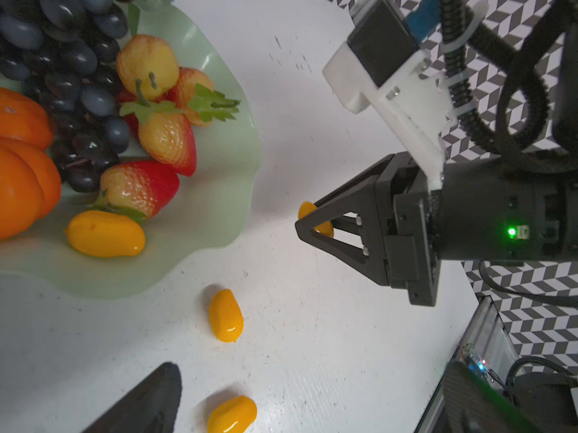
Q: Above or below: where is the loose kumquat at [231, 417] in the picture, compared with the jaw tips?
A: below
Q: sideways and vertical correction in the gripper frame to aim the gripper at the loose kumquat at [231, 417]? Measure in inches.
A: left 1.9 inches, down 4.8 inches
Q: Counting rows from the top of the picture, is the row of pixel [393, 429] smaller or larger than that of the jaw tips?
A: larger
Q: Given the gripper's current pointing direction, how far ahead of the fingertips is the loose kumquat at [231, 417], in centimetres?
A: 5.0 centimetres
